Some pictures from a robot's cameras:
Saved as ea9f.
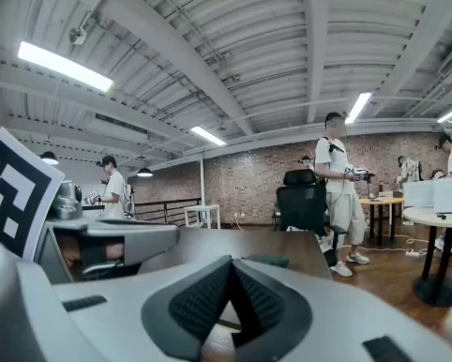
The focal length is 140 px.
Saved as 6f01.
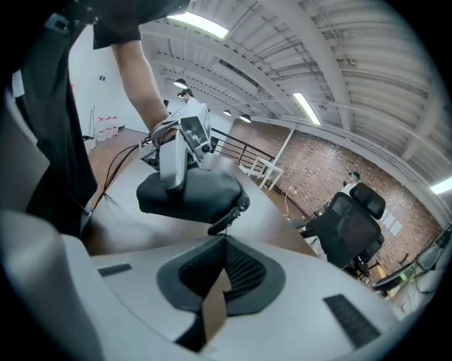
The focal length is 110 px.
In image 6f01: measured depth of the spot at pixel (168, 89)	408 cm
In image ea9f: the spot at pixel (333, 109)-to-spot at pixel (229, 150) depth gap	167 cm
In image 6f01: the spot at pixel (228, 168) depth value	88 cm
